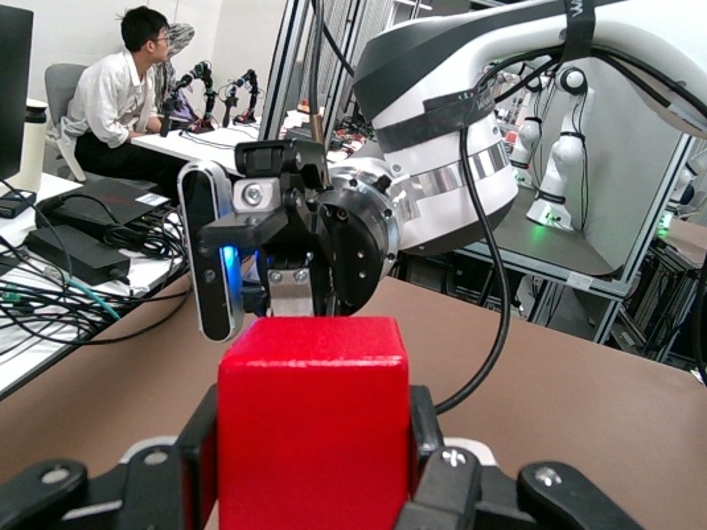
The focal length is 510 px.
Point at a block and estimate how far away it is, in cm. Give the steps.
Pixel: (311, 426)
Edge pixels: (217, 423), (410, 423)
Apparent span = 410 - 217 = 193 px
Actual span: about 4.9 cm
Distance from the camera = focal length * actual span / apparent span = 510 * 4.9 / 193 = 12.9 cm
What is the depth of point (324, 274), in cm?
35.4
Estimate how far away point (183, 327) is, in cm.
82.9
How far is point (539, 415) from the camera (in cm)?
87.3
